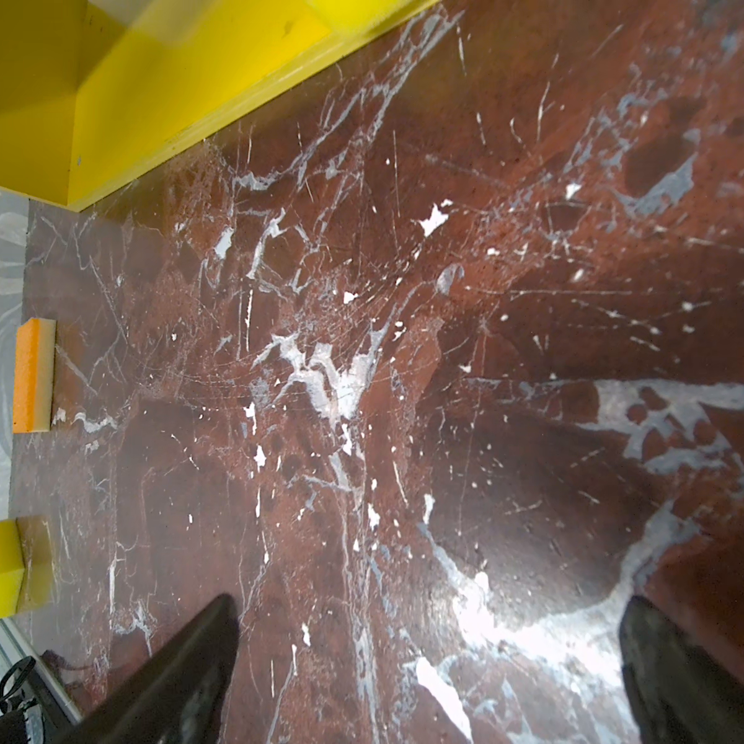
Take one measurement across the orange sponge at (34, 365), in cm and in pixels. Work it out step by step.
Real size ~ 11.6 cm
Edge pixels: (30, 432), (37, 318)
Size in the image = sqrt((37 - 30)**2 + (432 - 318)**2) = 114 px
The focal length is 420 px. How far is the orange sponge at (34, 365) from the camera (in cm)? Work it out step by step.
Distance = focal length * real size / size in the image = 420 * 11.6 / 114 = 42.7 cm
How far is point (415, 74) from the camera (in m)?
0.168
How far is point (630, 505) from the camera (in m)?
0.113
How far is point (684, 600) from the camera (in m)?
0.104
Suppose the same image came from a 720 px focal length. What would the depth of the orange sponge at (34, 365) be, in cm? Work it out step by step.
Distance = focal length * real size / size in the image = 720 * 11.6 / 114 = 73.3 cm
